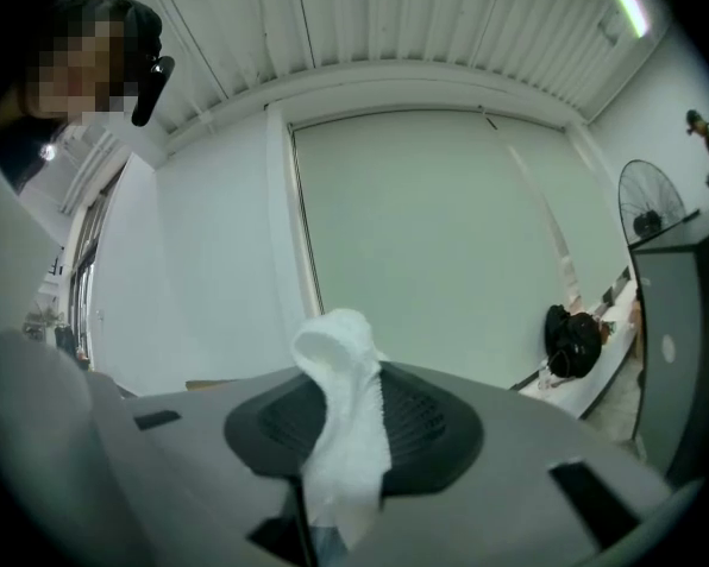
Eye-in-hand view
- What's the z-distance of the surface at <447, 231> from the camera, in centimeters?
- 86.9 centimetres
- Please give distance of the surface at <512, 363> from the surface at <250, 120>. Measure in centimeters.
- 228.3 centimetres
- How far from the camera would you say the surface at <425, 221> is, in centimeters?
- 87.8 centimetres
- Please tell me the depth of the surface at <250, 120> as seen from the camera. Measure in centimeters.
- 87.7 centimetres
- What depth does the camera see the surface at <491, 285> at, in centimeters?
- 82.8 centimetres
- please estimate depth for the surface at <512, 363>
Measure in centimeters.
- 76.7 centimetres
- Let me know the depth of the surface at <515, 301>. Measure in centimeters.
- 81.5 centimetres
